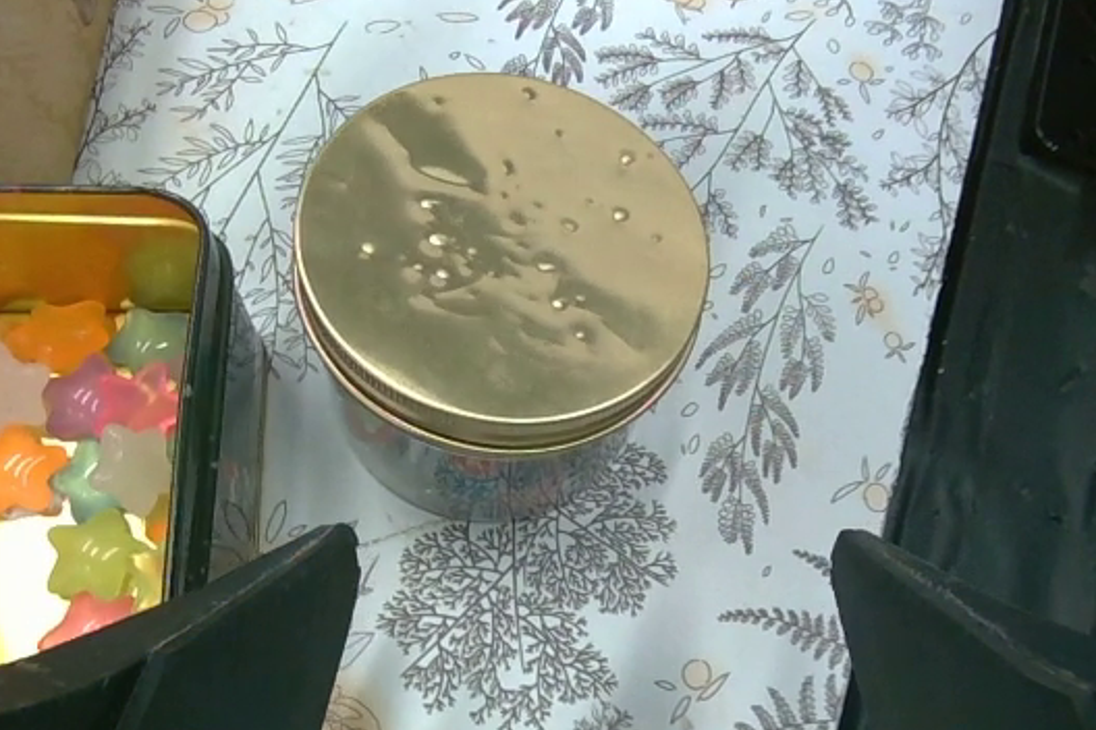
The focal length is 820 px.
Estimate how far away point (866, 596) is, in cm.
13.2
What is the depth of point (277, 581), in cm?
11.4
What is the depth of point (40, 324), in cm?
19.3
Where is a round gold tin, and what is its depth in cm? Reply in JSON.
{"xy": [505, 260], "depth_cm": 15.7}
